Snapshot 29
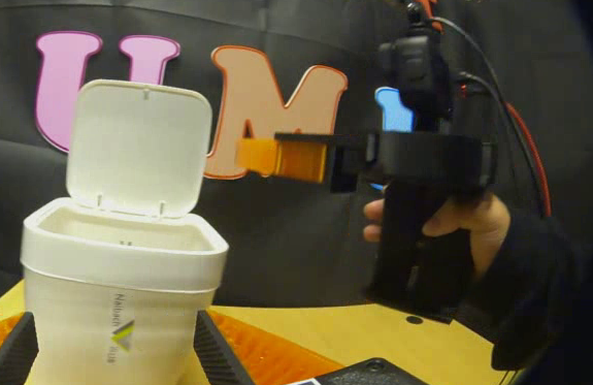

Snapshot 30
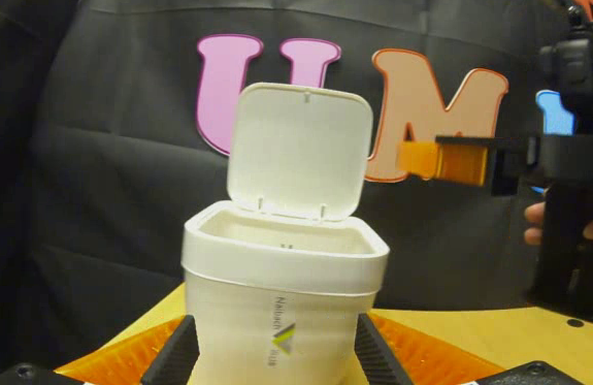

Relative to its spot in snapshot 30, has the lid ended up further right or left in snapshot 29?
left
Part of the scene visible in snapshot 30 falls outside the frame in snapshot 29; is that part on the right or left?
left
